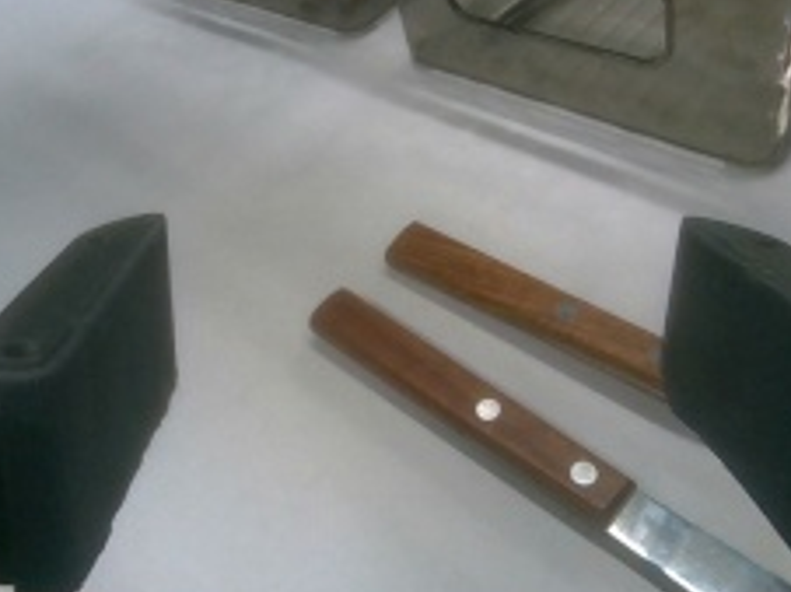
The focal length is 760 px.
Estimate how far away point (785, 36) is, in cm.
19.8
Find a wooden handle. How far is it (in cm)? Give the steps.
Position in the image: (358, 327)
Opposite edges: (319, 305), (617, 503)
Size in pixels = √((617 - 319)² + (503 - 305)²) = 358 px
Real size ≈ 9.5 cm
Depth = focal length · real size / size in pixels = 760 · 9.5 / 358 = 20.2 cm
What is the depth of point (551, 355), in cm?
20.7
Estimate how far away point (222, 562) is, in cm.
18.9
